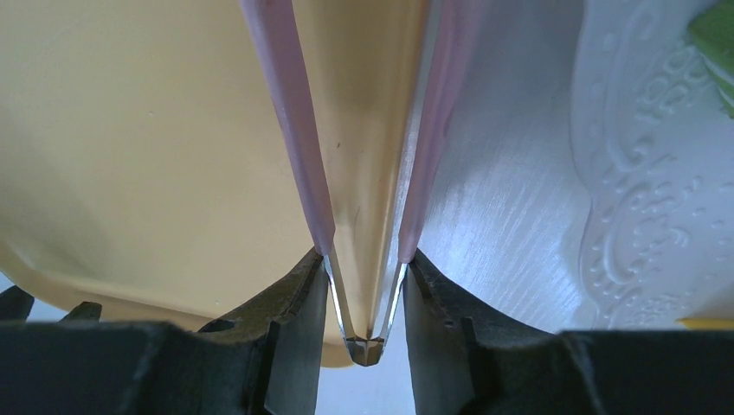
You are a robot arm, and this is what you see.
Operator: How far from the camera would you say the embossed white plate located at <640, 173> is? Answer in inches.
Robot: 4.2
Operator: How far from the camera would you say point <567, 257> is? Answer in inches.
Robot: 5.8
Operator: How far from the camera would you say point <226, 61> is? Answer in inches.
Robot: 4.5
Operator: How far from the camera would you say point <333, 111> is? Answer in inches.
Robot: 4.7
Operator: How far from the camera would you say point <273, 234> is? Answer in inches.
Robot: 6.7
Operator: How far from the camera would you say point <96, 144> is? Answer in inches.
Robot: 5.9
